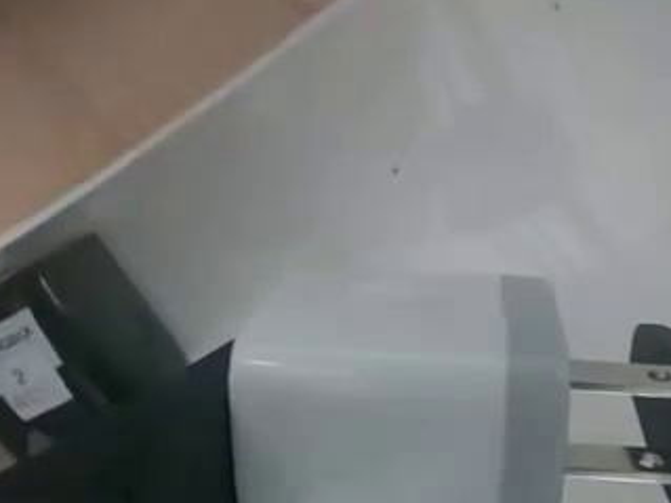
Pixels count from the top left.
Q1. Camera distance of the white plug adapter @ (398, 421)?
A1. That's 7.7 cm.

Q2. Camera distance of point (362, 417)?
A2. That's 7.8 cm.

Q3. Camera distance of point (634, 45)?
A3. That's 14.5 cm.

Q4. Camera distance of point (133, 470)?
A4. That's 6.4 cm.

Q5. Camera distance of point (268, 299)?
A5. That's 16.1 cm.

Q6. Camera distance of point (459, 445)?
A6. That's 7.6 cm.

